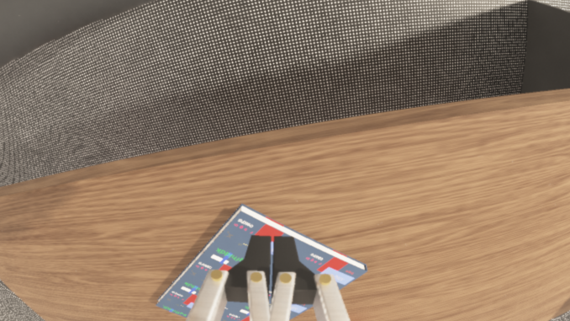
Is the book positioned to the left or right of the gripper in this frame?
Pretty sure it's left.
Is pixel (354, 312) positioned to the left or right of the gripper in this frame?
Pretty sure it's right.
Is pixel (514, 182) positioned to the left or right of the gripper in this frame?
Pretty sure it's right.
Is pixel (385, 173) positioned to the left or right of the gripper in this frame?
Pretty sure it's right.
